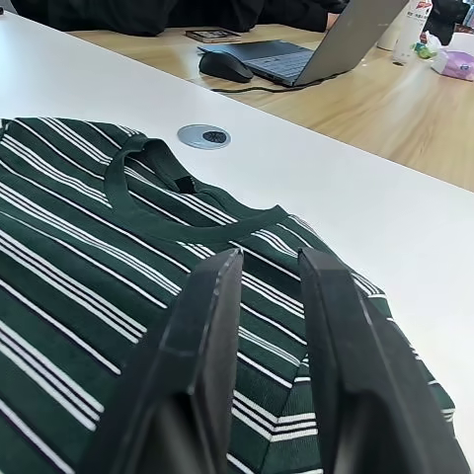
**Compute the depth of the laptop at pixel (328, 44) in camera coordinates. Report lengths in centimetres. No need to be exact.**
53 centimetres

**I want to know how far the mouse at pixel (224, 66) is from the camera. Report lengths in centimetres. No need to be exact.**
53 centimetres

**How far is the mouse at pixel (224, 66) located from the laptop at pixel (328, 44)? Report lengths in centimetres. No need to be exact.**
19 centimetres

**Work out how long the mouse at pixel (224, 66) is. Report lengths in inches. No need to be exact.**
4 inches

